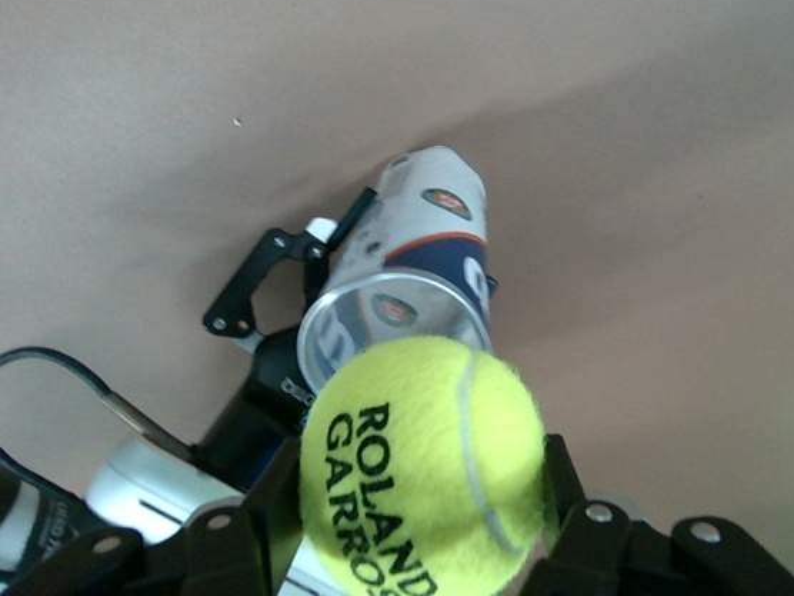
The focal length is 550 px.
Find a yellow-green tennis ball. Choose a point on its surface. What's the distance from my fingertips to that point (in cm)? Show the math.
Where the fingertips would meet: at (423, 456), depth ≈ 16.4 cm
Yellow-green tennis ball: at (423, 439), depth ≈ 12.7 cm
Ahead = object depth − fingertip depth = 12.7 − 16.4 = -3.7 cm
Right of the fingertips ≈ 0.2 cm
Down from the fingertips ≈ -1.8 cm
Distance = √(ahead² + right² + down²) = √((-3.7)² + 0.2² + (-1.8)²) = 4.1 cm
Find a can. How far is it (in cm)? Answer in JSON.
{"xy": [407, 277], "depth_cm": 20.3}
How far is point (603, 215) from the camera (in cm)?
41.0
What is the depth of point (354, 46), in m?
0.355
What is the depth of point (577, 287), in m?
0.439
